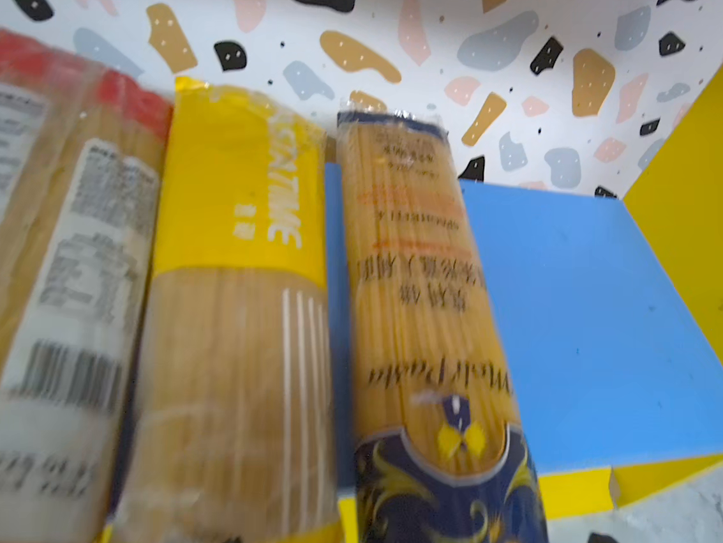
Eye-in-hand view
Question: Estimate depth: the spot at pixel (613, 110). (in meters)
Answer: Estimated at 0.398 meters.

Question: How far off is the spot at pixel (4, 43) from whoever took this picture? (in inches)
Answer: 9.8 inches from the camera.

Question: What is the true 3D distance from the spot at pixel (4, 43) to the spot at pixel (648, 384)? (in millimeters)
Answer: Approximately 375 millimeters.

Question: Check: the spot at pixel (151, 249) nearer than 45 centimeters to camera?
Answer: Yep.

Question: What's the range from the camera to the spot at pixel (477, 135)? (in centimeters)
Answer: Somewhere near 41.0 centimeters.

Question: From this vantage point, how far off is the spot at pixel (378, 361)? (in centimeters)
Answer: Roughly 17.9 centimeters from the viewpoint.

